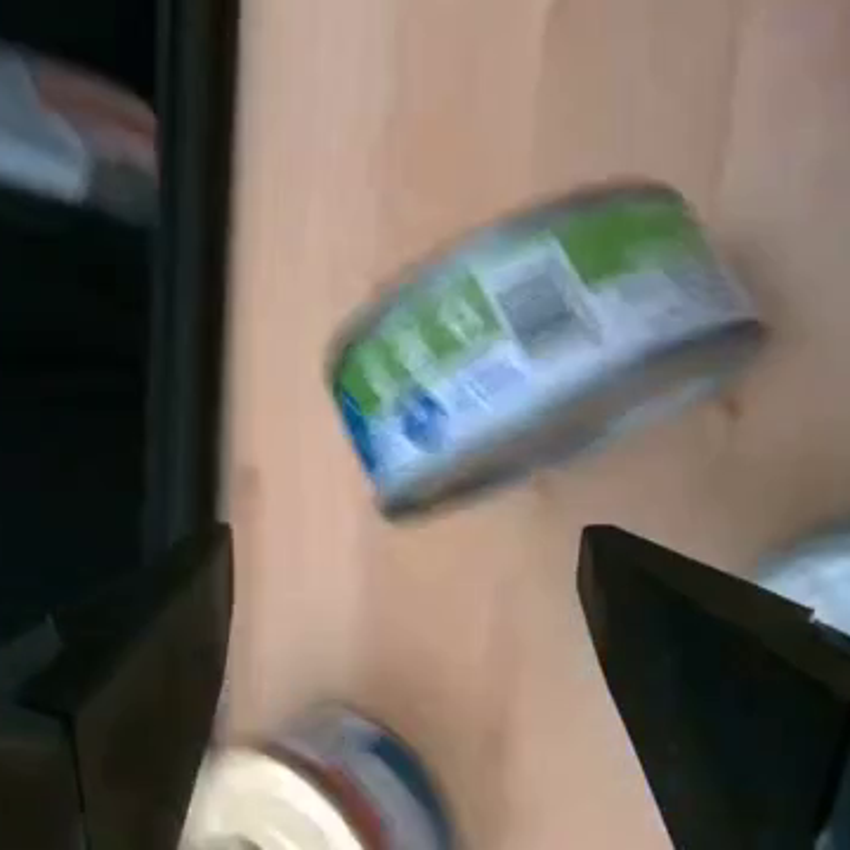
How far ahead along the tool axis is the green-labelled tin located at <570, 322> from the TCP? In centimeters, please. About 2.7 cm.
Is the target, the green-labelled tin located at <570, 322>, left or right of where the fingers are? Right.
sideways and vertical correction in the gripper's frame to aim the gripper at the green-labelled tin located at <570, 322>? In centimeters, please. Right by 2.6 cm, up by 3.0 cm.
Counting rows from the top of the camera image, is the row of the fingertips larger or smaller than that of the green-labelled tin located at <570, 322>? Larger.
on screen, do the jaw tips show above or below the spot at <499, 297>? Below.
